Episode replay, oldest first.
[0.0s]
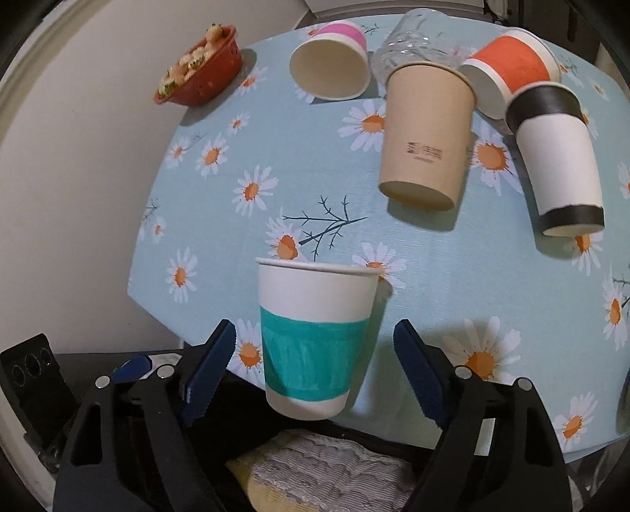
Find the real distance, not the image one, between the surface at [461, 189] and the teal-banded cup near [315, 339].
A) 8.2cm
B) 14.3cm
B) 14.3cm
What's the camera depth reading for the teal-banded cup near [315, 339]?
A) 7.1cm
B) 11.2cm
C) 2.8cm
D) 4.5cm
B) 11.2cm
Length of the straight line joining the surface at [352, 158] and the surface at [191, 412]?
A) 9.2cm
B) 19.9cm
B) 19.9cm
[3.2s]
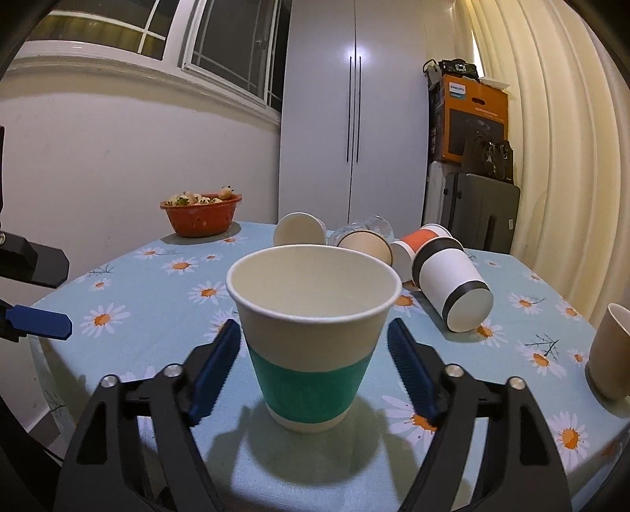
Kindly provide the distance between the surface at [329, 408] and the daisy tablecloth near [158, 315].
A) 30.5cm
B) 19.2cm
B) 19.2cm
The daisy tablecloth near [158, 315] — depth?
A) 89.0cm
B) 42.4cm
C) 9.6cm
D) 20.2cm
D) 20.2cm
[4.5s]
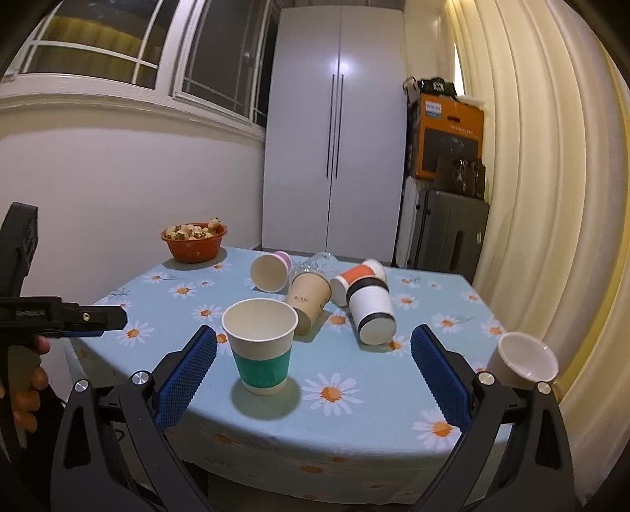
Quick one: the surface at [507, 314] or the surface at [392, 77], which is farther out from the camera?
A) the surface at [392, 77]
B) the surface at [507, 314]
A) the surface at [392, 77]
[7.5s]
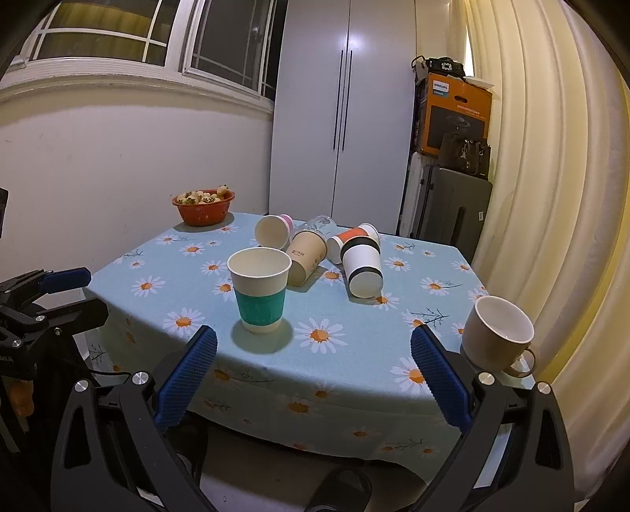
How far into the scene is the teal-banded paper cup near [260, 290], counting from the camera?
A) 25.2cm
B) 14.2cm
A) 25.2cm
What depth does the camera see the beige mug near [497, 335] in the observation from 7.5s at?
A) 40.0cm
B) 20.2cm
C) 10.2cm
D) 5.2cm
B) 20.2cm
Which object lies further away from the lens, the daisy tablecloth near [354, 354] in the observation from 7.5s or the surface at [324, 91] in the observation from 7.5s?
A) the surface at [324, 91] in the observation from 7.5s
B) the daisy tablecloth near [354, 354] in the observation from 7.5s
A) the surface at [324, 91] in the observation from 7.5s
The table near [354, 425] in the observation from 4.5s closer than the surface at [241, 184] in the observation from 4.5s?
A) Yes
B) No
A) Yes
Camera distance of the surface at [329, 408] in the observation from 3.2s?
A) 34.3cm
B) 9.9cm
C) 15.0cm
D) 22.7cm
B) 9.9cm
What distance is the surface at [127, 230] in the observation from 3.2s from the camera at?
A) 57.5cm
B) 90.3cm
A) 57.5cm
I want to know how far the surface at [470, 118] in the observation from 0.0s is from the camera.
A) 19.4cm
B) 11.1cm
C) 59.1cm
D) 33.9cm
B) 11.1cm
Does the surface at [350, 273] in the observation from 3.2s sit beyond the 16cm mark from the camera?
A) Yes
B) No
B) No
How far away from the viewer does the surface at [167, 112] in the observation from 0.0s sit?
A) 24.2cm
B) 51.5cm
B) 51.5cm
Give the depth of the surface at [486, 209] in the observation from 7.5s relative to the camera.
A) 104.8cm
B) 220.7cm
A) 104.8cm
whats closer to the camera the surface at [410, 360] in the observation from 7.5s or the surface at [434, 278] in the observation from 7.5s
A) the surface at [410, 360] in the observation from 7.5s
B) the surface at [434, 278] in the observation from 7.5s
A) the surface at [410, 360] in the observation from 7.5s
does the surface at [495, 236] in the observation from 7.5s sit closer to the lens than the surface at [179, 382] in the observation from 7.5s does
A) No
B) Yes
A) No
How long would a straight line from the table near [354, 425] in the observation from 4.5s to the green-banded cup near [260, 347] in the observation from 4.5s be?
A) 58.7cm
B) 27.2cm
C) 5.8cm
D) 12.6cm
D) 12.6cm
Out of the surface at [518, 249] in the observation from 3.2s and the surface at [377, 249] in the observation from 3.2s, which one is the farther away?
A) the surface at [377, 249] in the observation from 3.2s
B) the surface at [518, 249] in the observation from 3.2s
B) the surface at [518, 249] in the observation from 3.2s
